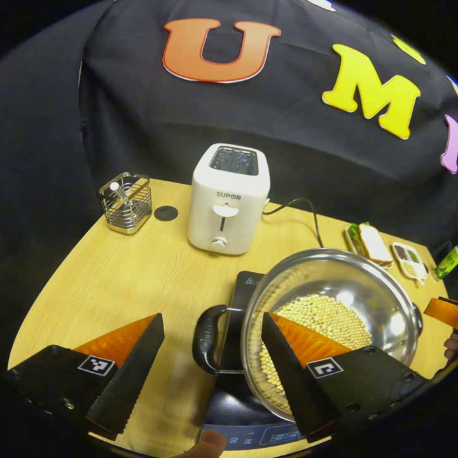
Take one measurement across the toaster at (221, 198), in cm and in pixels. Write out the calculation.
Actual size ≈ 10.7 cm
Edge pixels: (191, 193), (264, 205)
Size in pixels = √((264 - 191)² + (205 - 193)²) = 74 px
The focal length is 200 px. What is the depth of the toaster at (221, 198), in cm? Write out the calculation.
Distance = focal length × actual size / size in pixels = 200 × 10.7 / 74 = 28.9 cm
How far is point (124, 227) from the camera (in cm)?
33.9
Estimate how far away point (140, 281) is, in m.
0.286
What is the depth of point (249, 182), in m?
0.276
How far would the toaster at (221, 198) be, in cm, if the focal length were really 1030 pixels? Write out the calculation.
Distance = focal length × actual size / size in pixels = 1030 × 10.7 / 74 = 148.9 cm
